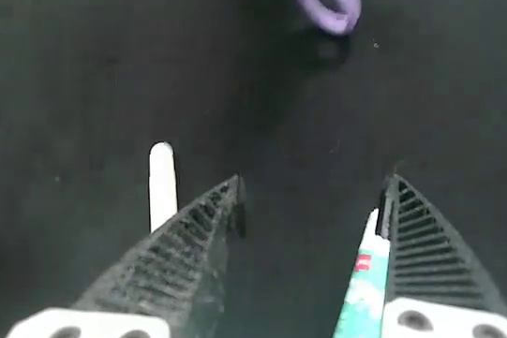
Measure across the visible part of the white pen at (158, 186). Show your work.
Actual size ≈ 1.4 cm
Endpoints: (148, 187), (176, 186)
Size in pixels = sqrt((176 - 148)^2 + (187 - 186)^2) = 28 px
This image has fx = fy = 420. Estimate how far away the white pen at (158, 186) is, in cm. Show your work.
Depth = focal length * actual size / size in pixels = 420 * 1.4 / 28 = 21.0 cm
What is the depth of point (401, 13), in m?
0.29
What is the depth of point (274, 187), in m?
0.23
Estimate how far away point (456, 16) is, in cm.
29.9
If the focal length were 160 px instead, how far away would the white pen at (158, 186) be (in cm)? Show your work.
Depth = focal length * actual size / size in pixels = 160 * 1.4 / 28 = 8.0 cm
